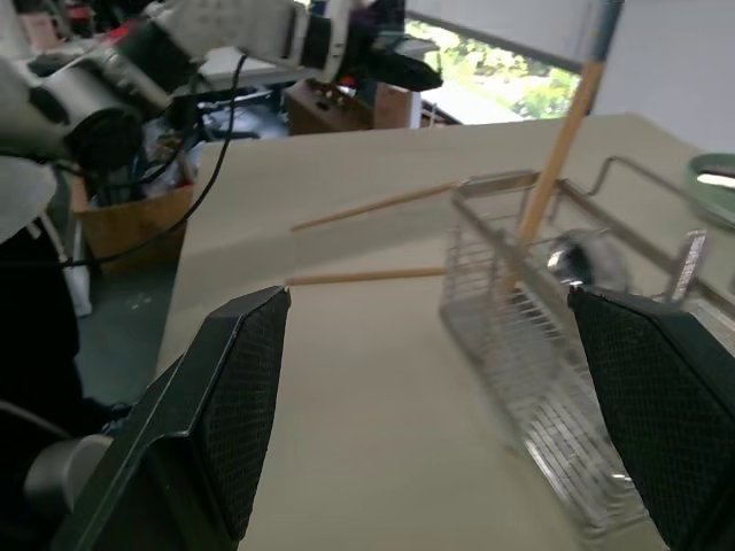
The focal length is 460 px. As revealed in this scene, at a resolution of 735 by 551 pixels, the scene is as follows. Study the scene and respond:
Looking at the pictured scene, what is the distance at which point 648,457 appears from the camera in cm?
7.3

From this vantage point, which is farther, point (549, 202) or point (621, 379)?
point (549, 202)

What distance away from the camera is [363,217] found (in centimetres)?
53.8

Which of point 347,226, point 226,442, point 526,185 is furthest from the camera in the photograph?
point 347,226

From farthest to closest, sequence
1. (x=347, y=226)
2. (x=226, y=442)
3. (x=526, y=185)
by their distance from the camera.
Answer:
(x=347, y=226) → (x=526, y=185) → (x=226, y=442)

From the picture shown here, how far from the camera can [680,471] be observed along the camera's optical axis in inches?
2.56

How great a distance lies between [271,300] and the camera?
88mm

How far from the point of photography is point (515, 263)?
0.821 ft

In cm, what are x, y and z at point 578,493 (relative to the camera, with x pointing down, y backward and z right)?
(13.2, -27.1, 13.0)

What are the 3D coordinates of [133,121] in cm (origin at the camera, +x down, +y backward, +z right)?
(-12.3, -36.1, -18.3)

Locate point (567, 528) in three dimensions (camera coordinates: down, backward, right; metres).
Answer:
(0.150, -0.265, 0.121)

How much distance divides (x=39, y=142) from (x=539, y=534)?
1.432 feet

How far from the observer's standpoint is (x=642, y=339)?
0.075 m

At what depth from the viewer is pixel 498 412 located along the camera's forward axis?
32.9 centimetres

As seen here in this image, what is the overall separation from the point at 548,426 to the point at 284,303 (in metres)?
0.246

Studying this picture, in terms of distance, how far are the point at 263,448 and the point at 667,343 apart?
0.068 meters

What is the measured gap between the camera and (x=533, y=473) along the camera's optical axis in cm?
29.2

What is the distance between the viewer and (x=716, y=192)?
516 millimetres

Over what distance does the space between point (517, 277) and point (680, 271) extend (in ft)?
0.286

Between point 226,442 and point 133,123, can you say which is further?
point 133,123

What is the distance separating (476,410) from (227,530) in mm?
292

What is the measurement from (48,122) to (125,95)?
5.9 cm
